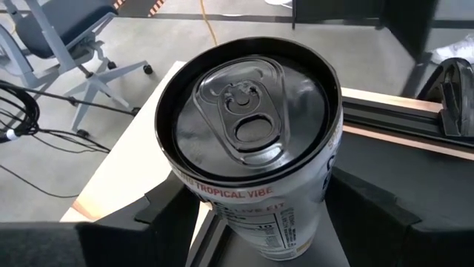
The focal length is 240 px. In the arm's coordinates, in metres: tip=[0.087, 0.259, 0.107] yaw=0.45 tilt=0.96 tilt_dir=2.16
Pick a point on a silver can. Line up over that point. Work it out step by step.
Silver can: at (252, 141)
Where the gripper would land: (261, 177)
Offset right in the picture ~ 0.003 m
Offset up in the picture ~ -0.012 m (as if seen from straight overhead; perspective puts the point's pixel above the landing spot)
Picture right, in the arm's axes = (cos(yaw), sin(yaw)) = (cos(0.45), sin(0.45)) = (0.900, 0.435)
Picture up, in the arm's axes = (-sin(yaw), cos(yaw)) = (-0.435, 0.900)
Move = offset right * picture right + offset up * picture up = 0.003 * (0.900, 0.435) + (-0.012) * (-0.435, 0.900) = (0.008, -0.009) m
New position = tip + move = (0.087, 0.259) + (0.008, -0.009) = (0.095, 0.250) m
Distance to move = sqrt(0.008**2 + (-0.009)**2) = 0.012 m
Lined up already (within 0.02 m)? 0.012 < 0.02, so yes
